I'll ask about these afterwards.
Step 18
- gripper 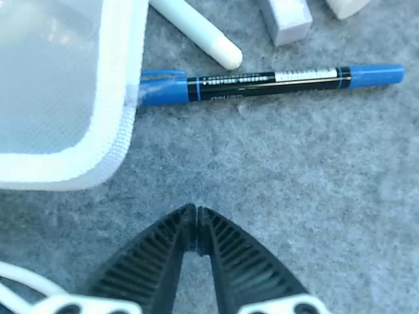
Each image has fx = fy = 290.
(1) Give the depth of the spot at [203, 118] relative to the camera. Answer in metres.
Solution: 0.143 m
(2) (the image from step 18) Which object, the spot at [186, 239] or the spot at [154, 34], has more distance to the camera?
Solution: The spot at [154, 34]
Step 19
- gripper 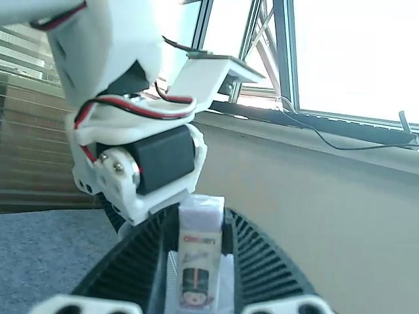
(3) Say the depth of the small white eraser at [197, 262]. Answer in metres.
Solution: 0.118 m
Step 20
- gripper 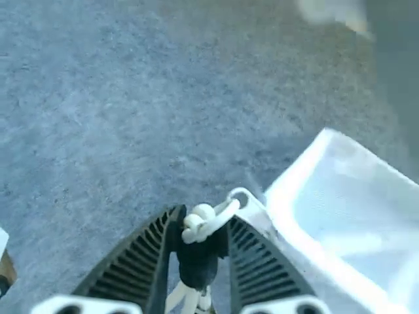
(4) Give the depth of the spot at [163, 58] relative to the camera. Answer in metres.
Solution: 0.361 m
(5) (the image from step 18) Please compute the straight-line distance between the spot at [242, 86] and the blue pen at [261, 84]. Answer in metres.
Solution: 0.009 m
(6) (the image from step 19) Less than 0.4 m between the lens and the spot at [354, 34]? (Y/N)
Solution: N
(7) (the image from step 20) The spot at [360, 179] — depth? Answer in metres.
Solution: 0.288 m
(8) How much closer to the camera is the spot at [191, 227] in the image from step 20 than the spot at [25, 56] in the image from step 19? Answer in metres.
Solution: 0.425 m
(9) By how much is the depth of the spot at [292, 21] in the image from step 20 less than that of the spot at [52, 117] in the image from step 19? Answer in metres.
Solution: 0.135 m
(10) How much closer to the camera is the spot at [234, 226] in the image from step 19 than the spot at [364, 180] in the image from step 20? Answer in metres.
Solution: 0.174 m
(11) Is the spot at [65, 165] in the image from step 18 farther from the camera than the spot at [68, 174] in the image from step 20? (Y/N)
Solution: N
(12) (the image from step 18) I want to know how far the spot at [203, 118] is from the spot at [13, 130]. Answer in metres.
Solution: 0.092 m
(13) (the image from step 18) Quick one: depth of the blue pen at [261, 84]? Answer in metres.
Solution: 0.137 m
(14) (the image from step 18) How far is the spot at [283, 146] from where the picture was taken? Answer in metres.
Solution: 0.140 m
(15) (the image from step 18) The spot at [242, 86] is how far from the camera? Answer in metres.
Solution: 0.138 m
